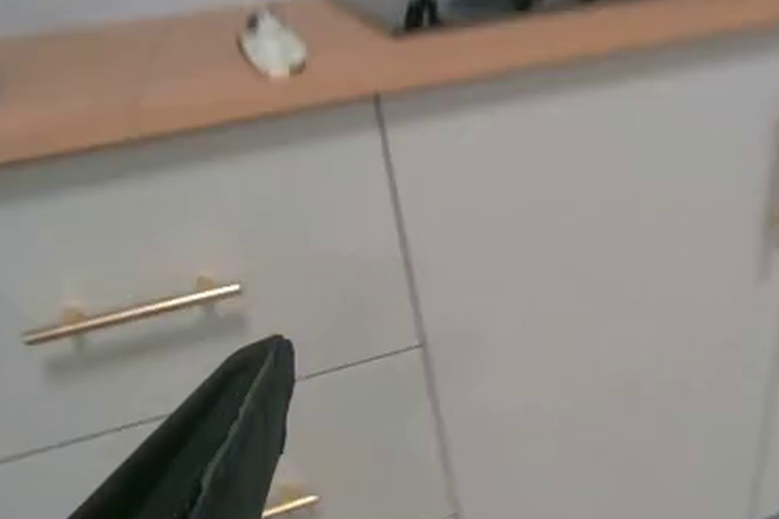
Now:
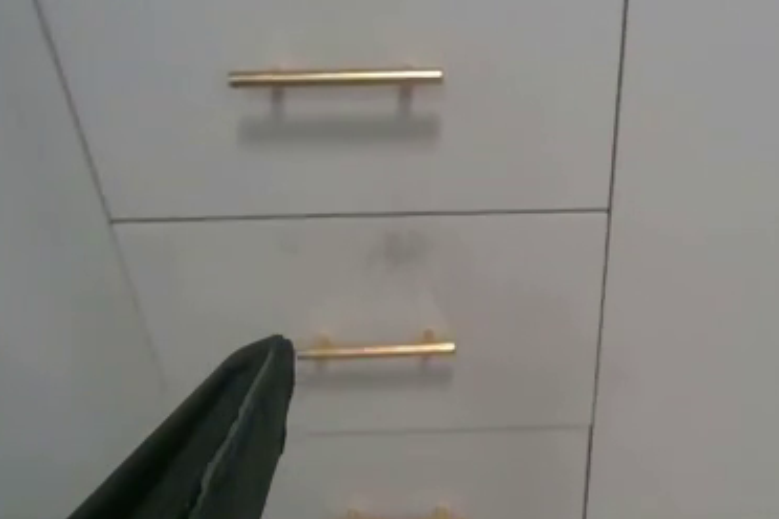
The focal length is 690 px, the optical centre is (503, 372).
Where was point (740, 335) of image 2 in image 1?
[560, 407]
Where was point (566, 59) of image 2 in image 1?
[351, 245]
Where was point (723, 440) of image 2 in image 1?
[569, 487]
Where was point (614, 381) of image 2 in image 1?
[465, 474]
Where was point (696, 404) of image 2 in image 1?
[539, 469]
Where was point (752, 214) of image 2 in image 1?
[543, 318]
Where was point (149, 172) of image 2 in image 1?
out of view
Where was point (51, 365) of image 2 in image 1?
out of view
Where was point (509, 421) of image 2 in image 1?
out of view
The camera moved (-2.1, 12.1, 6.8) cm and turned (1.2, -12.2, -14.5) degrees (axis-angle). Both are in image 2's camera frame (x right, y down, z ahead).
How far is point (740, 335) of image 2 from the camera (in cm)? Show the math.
Same point in image 1: (560, 407)
Lens distortion: small
Without the rotation = (560, 407) rotated by (-1.2, 12.2, 14.5) degrees = (698, 456)
Parallax in y = 456 − 335 = 121 px
Pixels from centre = 456 − 372 = 84 px
Depth = (focal length × move down − pixels from centre × move ahead) ÷ parallax = (690 × 12.1 − 84 × 6.8) ÷ 121 = (8349 − 571.2) ÷ 121 = 7777.8 ÷ 121 = 64.3 cm
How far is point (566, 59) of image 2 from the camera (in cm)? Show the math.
Same point in image 1: (351, 245)
Lens distortion: small
Without the rotation = (351, 245) rotated by (-1.2, 12.2, 14.5) degrees = (533, 247)
Parallax in y = 247 − 59 = 188 px
Pixels from centre = 247 − 372 = -125 px
Depth = (focal length × move down − pixels from centre × move ahead) ÷ parallax = (690 × 12.1 − (-125) × 6.8) ÷ 188 = (8349 − (-850)) ÷ 188 = 9199 ÷ 188 = 48.9 cm
